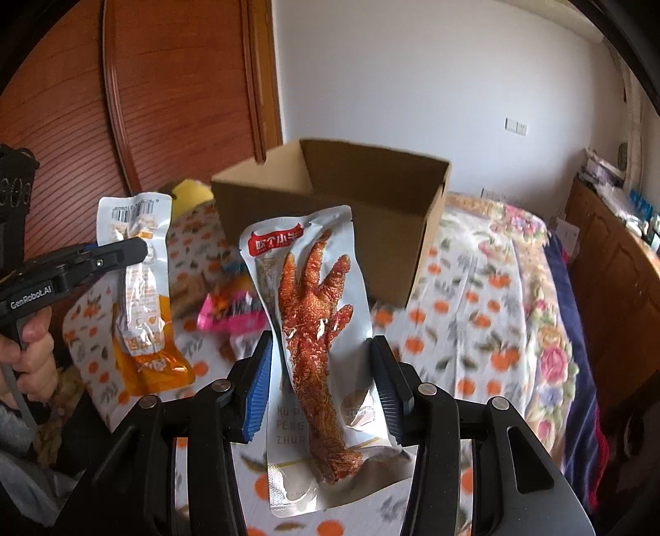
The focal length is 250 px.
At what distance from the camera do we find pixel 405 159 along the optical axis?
1.264ft

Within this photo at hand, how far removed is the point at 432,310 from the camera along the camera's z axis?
0.936ft

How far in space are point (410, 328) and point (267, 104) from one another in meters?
2.178

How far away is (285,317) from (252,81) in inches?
51.29

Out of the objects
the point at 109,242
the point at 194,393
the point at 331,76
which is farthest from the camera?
the point at 331,76

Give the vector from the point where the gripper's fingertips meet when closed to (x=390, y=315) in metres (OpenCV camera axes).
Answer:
(0.076, 0.013, 0.156)

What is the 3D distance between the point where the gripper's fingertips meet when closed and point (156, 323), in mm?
127

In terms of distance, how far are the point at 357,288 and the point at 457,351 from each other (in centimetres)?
18.8

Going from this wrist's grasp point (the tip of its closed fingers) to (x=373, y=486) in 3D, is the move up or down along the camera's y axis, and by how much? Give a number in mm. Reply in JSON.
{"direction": "down", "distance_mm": 47}

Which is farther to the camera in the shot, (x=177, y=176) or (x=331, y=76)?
(x=331, y=76)

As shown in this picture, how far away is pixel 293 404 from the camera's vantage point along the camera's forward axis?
9.6 centimetres

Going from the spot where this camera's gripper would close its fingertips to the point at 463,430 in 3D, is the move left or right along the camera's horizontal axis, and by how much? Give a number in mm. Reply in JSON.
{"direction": "right", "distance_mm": 42}

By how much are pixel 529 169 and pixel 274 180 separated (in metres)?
1.943

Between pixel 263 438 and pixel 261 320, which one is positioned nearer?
pixel 263 438

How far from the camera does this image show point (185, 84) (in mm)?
667

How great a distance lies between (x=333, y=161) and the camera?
0.462 m

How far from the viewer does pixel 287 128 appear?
2.055 m

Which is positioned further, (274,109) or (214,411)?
(274,109)

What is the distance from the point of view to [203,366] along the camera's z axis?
239 mm

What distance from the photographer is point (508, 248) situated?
792mm

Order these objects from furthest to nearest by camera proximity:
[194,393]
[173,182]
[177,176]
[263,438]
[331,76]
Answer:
1. [331,76]
2. [177,176]
3. [173,182]
4. [194,393]
5. [263,438]

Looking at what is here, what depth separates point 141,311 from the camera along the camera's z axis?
15.0cm

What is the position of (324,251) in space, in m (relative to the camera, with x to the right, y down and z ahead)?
(0.000, -0.012, 0.135)

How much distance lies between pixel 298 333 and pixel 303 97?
2.285 metres

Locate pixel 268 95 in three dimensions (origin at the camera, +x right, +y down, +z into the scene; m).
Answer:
(-0.463, -1.506, 1.730)

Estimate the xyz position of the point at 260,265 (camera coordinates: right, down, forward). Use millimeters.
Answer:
(-35, -4, 138)

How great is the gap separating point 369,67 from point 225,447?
2122 mm
